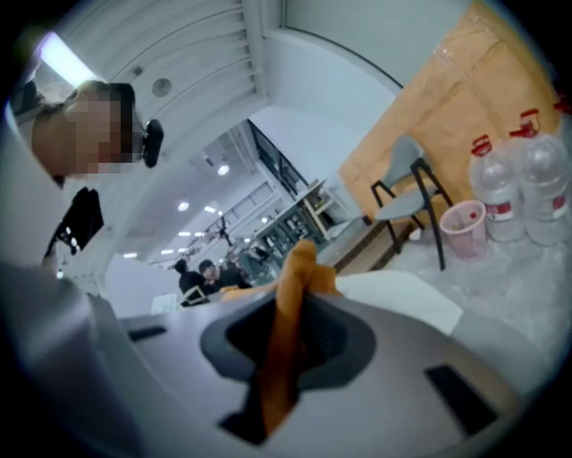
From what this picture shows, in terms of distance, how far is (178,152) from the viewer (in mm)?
1551

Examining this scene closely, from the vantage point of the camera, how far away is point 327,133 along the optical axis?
1432 mm

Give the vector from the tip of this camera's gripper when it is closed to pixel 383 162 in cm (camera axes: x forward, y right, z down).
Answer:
(89.0, 84.9, -60.7)

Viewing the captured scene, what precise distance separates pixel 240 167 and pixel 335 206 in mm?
6185

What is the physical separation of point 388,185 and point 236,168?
23.699ft

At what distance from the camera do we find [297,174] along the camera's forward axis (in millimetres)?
3986

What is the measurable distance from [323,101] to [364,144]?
25.67 inches

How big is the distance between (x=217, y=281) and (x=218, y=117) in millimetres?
2409

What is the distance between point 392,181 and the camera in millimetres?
902

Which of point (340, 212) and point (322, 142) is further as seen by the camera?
point (340, 212)

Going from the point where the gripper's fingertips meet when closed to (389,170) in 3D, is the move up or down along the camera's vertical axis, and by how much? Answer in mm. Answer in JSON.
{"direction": "up", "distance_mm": 483}

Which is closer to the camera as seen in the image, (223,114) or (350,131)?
(350,131)

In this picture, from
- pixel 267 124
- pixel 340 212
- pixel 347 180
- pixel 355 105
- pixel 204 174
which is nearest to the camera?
pixel 355 105

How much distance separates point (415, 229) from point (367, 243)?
494 millimetres

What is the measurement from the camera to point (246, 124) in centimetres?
419.3

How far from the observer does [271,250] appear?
2.11 meters

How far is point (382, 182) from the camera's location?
95.6 cm

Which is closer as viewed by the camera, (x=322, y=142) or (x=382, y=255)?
(x=382, y=255)

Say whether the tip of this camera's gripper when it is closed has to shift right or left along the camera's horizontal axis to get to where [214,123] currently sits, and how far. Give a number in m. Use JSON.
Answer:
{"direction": "left", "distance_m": 1.136}

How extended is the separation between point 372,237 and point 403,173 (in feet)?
2.42

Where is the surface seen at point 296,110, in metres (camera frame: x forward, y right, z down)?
(1.535, 0.094, -1.574)

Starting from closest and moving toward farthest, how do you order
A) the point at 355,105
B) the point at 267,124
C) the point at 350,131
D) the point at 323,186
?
1. the point at 355,105
2. the point at 350,131
3. the point at 323,186
4. the point at 267,124

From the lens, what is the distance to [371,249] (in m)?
1.20

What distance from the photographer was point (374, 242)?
49.20 inches

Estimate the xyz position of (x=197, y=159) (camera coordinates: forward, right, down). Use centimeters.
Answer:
(502.9, -415.5, -291.4)

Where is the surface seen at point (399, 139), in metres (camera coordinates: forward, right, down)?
(0.699, 0.781, -0.598)

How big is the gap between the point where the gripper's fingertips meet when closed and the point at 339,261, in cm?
133.9
